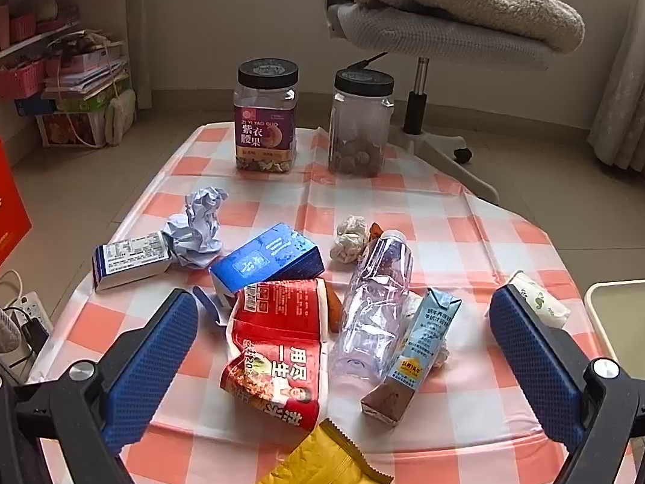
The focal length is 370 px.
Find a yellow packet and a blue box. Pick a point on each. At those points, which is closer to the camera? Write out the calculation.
Yellow packet: pixel (326, 481), depth ≈ 20.7 cm
Blue box: pixel (279, 255), depth ≈ 37.9 cm
Comparison: 20.7 < 37.9
Closer to the camera: yellow packet
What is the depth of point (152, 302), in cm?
35.4
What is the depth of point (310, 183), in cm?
57.1
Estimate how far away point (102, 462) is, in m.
0.041
